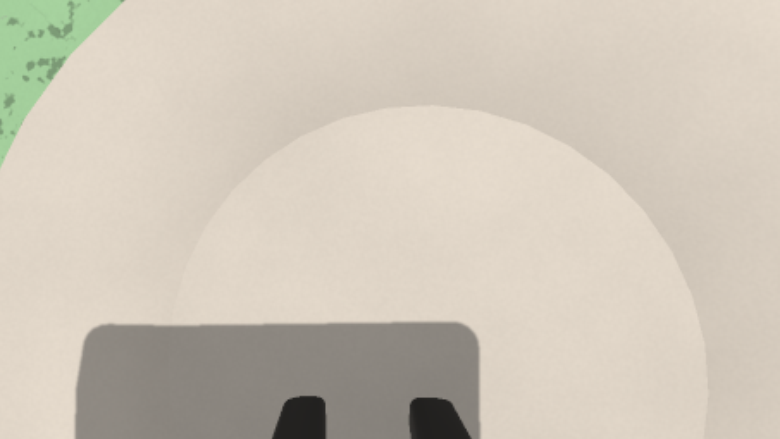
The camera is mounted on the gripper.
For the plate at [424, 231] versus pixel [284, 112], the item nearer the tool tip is the plate.
